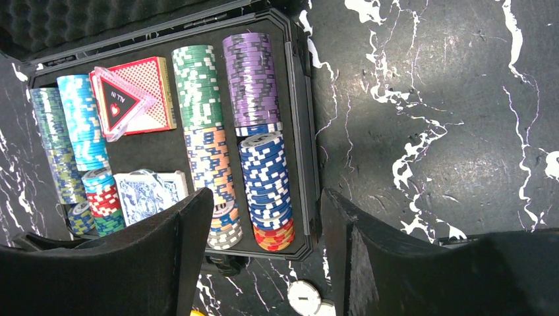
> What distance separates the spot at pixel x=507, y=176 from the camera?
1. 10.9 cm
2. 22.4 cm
2
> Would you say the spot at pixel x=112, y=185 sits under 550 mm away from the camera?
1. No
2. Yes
2
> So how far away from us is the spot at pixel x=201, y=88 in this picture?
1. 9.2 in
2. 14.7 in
1
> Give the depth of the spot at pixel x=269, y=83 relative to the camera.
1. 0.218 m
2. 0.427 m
1
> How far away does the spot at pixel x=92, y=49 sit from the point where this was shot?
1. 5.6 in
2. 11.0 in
2
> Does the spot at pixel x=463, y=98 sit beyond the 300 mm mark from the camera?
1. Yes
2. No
2
